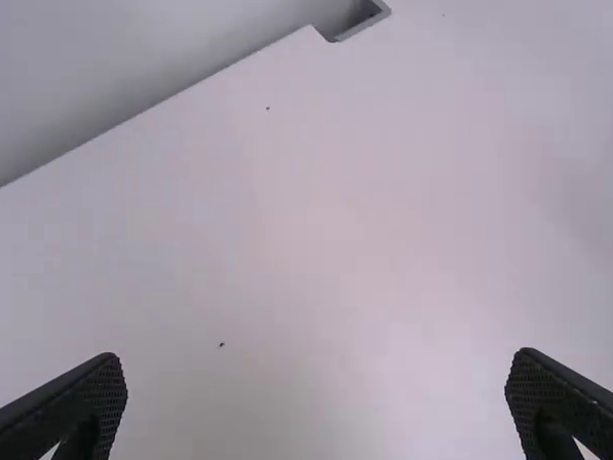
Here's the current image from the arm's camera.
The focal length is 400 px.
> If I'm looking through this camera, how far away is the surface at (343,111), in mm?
About 305 mm
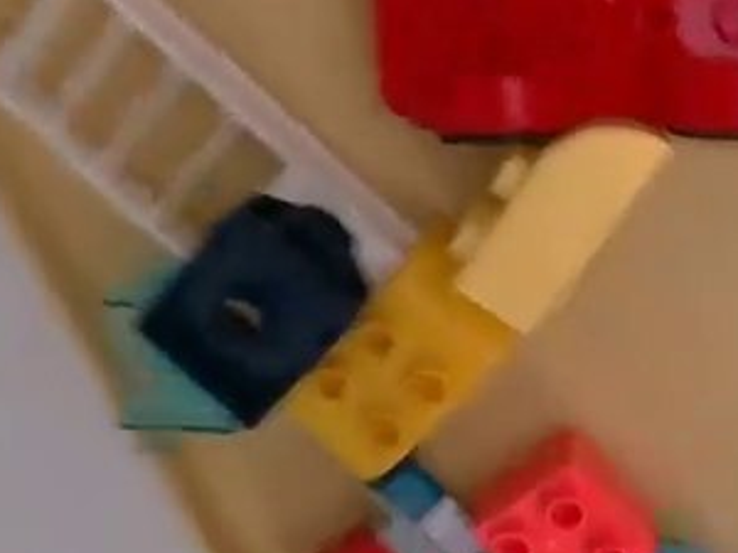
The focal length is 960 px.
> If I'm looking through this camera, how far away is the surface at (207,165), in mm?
About 242 mm
